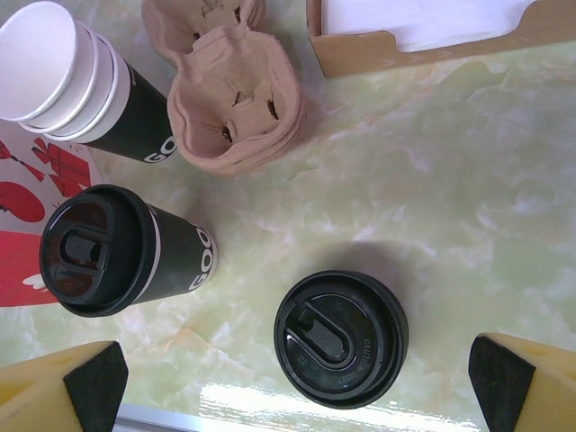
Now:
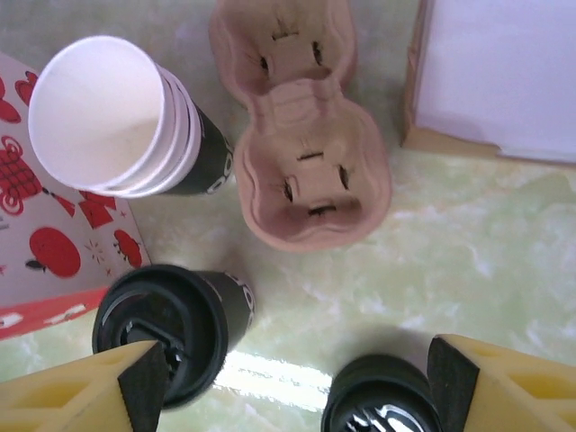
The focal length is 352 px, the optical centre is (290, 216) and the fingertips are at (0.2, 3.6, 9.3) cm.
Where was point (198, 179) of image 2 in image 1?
[144, 137]
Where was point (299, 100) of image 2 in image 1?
[214, 42]
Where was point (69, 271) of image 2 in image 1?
[33, 217]
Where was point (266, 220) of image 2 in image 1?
[200, 150]
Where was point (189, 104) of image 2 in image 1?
[113, 53]
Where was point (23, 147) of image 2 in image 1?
out of view
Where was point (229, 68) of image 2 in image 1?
[159, 36]
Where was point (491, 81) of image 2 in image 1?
out of view
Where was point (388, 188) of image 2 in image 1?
[296, 93]
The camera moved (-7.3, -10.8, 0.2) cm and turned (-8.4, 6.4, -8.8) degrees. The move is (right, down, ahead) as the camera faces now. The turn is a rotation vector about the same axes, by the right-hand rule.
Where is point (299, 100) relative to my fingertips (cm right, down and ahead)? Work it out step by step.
In image 1: (214, 42)
Lens distortion: small
With the camera's turn undone = (214, 42) rotated by (8.4, -6.4, 8.8) degrees = (198, -48)
Parallax in y = -48 - 100 = -148 px
Pixels from centre = -48 - 216 = -264 px
Depth = (focal length * move down - pixels from centre * move ahead) / parallax = (352 * (-10.8) - (-264) * 0.2) / (-148) = (-3801.6 - (-52.8)) / (-148) = -3748.8 / (-148) = 25.3 cm
Right of the camera = (x - centre x) * depth / focal length = (299 - 290) * 25.3 / 352 = 0.6 cm
Down from the camera = (y - centre y) * depth / focal length = (100 - 216) * 25.3 / 352 = -8.3 cm
From the fingertips = (right, down, depth) - fingertips = (0.6, -8.3, 25.3) - (0.2, 3.6, 9.3) = (0.4, -11.9, 16.0) cm
Would closing now pinch that exact spot? no
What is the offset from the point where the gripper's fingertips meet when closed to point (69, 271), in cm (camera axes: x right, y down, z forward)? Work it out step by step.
In image 1: (33, 217)
Lens distortion: small
With the camera's turn undone = (33, 217) rotated by (8.4, -6.4, 8.8) degrees = (-31, 115)
Parallax in y = 115 - 271 = -156 px
Pixels from centre = 115 - 216 = -101 px
Depth = (focal length * move down - pixels from centre * move ahead) / parallax = (352 * (-10.8) - (-101) * 0.2) / (-156) = (-3801.6 - (-20.2)) / (-156) = -3781.4 / (-156) = 24.2 cm
Right of the camera ≈ -15.4 cm
Down from the camera ≈ 3.8 cm
From the fingertips = (right, down, depth) - fingertips = (-15.4, 3.8, 24.2) - (0.2, 3.6, 9.3) = (-15.6, 0.2, 14.9) cm
Would closing now pinch that exact spot? no
